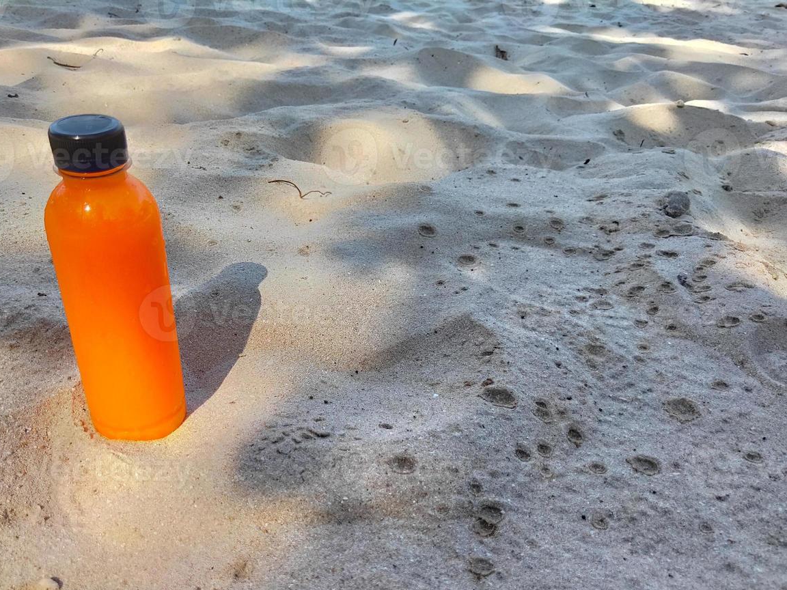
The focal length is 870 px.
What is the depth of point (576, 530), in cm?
47.4
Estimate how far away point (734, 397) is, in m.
0.568
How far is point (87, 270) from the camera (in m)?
0.445
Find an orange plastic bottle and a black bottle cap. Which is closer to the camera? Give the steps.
Orange plastic bottle: at (115, 283), depth ≈ 45.3 cm
Black bottle cap: at (88, 143), depth ≈ 41.0 cm
Depths: 41.0 < 45.3
Answer: black bottle cap
